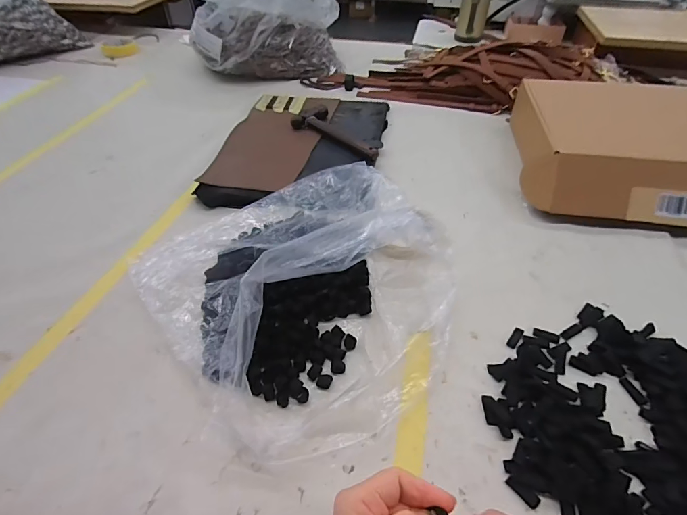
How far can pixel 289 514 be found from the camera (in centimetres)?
30.3

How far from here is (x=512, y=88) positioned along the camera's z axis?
2.569 ft

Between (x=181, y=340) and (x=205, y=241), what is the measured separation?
5.94 inches

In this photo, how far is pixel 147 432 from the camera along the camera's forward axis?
344 millimetres

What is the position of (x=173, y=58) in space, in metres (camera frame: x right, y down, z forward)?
(-0.443, -0.519, 1.001)

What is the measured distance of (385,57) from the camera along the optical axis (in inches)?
41.32

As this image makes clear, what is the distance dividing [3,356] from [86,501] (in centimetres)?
19.3

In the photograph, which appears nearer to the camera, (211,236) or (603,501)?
(603,501)

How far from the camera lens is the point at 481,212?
0.58 meters

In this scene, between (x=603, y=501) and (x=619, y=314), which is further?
(x=619, y=314)

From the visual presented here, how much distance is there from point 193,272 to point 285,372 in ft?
0.59

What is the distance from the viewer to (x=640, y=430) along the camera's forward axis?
0.35m

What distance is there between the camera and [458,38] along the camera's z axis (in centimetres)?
122.8

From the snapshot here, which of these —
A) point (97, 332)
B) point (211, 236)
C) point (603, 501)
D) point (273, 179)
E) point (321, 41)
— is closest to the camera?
point (603, 501)

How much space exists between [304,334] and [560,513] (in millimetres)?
262

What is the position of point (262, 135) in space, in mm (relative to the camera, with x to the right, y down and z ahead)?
(-150, -224, 705)

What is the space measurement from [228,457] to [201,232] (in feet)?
0.96

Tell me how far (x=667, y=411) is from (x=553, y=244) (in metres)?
0.23

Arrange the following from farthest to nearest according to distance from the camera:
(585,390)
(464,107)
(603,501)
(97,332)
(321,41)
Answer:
1. (321,41)
2. (464,107)
3. (97,332)
4. (585,390)
5. (603,501)

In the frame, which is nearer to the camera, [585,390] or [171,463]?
[171,463]

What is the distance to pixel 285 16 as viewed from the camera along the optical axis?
0.86 metres

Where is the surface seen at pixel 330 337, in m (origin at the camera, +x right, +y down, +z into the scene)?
(-0.013, 0.085, 0.407)

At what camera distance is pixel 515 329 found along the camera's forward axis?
1.380 ft
